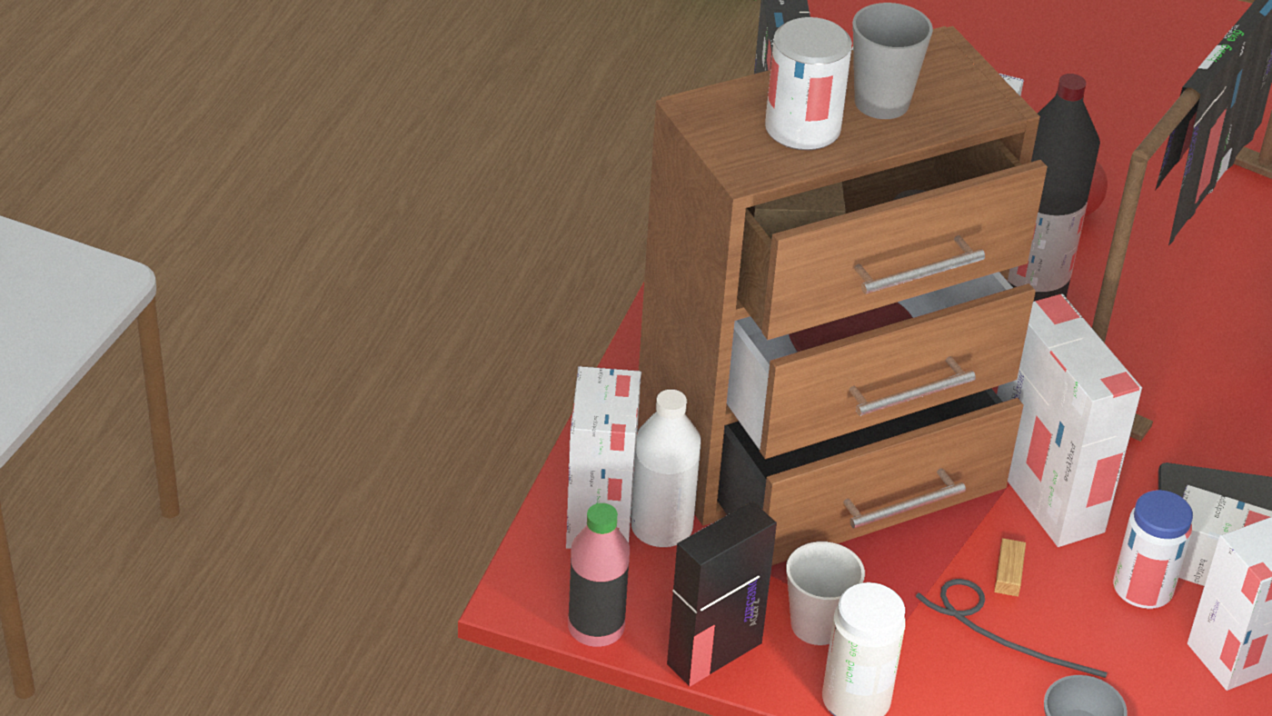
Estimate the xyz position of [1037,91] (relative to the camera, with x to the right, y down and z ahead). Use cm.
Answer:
(52.8, -35.1, 323.2)

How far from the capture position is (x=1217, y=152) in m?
2.791

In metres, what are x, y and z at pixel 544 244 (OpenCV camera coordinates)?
(-0.154, -0.191, 4.139)

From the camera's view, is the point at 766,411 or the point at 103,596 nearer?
the point at 766,411

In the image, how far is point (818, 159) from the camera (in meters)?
2.373

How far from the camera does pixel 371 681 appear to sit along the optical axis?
342.8cm

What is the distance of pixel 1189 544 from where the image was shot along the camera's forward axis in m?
2.566

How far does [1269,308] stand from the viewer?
9.616ft

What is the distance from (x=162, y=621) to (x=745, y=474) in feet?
4.137

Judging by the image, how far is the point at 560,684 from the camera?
344.0 centimetres

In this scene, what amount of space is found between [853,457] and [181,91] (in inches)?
88.16

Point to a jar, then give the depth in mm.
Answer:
[1153, 549], 2502 mm

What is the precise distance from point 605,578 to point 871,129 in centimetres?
51.4

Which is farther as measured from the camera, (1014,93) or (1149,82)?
(1149,82)

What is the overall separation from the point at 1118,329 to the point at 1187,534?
1.446 feet

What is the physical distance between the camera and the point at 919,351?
247.3 cm

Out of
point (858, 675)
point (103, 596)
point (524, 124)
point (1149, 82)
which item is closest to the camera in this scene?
point (858, 675)

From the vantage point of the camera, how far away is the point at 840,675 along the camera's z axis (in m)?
2.394
